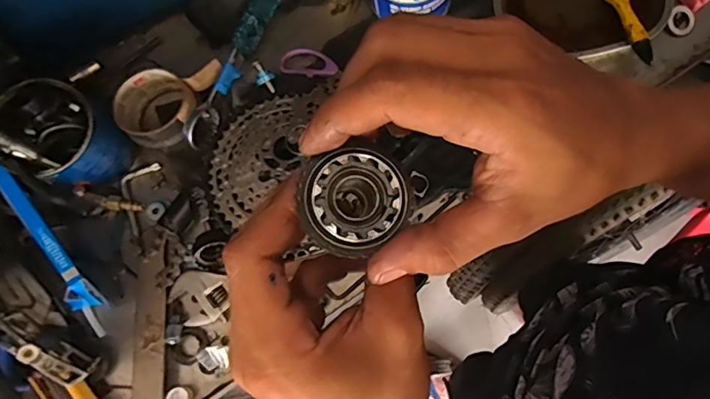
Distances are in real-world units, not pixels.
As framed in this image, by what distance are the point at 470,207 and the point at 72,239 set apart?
0.576 metres

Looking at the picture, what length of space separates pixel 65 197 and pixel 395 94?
0.563m

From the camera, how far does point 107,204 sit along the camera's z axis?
0.622m

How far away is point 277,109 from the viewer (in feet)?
2.034

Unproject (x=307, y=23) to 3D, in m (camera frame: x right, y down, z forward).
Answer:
(-0.055, -0.227, 0.664)

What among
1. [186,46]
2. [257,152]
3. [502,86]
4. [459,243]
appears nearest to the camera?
[502,86]

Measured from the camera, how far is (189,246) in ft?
2.025

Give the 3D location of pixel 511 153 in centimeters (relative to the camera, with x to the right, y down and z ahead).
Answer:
(6.0, -1.7, 18.3)

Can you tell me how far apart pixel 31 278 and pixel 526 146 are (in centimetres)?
60.2

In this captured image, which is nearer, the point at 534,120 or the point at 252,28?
the point at 534,120

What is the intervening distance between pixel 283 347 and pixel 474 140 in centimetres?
10.6

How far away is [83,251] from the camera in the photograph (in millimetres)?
650

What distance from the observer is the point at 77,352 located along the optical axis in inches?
23.57

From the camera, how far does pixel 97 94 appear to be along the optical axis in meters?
0.652

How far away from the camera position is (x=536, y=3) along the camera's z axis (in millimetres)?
612

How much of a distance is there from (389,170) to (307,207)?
38 millimetres

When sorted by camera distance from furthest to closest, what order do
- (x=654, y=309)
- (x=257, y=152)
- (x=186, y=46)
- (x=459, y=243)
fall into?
1. (x=186, y=46)
2. (x=257, y=152)
3. (x=654, y=309)
4. (x=459, y=243)

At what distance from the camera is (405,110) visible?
184 mm

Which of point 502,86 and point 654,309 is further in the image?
point 654,309

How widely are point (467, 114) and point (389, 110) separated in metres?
0.029

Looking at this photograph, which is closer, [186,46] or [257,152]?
[257,152]

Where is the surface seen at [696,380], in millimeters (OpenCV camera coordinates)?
(179, 95, 243)

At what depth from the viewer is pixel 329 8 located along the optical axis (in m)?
0.660
